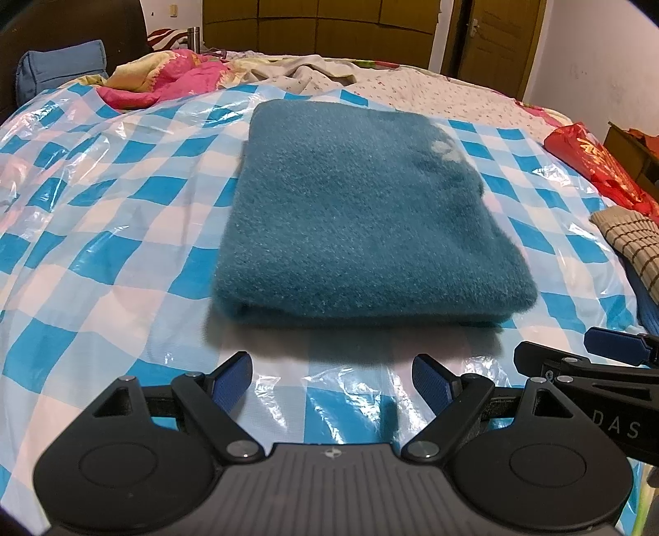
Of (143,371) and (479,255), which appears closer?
(143,371)

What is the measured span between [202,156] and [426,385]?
36.2 centimetres

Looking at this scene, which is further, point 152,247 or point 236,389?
point 152,247

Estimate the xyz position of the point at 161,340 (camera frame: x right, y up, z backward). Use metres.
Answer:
(-0.111, -0.036, -0.176)

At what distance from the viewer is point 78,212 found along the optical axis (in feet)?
0.840

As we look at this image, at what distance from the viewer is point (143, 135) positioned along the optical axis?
0.376 metres

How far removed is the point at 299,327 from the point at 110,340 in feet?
0.439

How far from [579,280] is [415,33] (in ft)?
7.176

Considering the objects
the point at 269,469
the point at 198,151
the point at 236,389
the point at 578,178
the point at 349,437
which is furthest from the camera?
the point at 578,178

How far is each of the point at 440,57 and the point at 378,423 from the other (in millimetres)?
2927

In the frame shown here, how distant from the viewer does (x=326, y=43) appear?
5.383 ft

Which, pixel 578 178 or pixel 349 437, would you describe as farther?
pixel 578 178

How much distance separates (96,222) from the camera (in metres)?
0.244

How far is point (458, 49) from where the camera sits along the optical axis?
1.955m

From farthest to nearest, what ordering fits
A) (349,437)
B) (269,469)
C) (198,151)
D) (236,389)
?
(198,151) → (349,437) → (236,389) → (269,469)

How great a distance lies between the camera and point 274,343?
189mm

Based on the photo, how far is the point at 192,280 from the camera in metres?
0.214

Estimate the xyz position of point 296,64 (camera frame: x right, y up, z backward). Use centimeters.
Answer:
(-9.4, 58.0, -65.1)

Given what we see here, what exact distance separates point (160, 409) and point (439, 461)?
82 millimetres

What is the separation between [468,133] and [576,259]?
327mm

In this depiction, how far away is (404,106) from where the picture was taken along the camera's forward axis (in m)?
0.582

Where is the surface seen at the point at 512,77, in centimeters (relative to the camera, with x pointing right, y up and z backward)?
(168.9, 194.8, -200.3)

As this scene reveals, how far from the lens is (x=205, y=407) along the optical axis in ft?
0.241
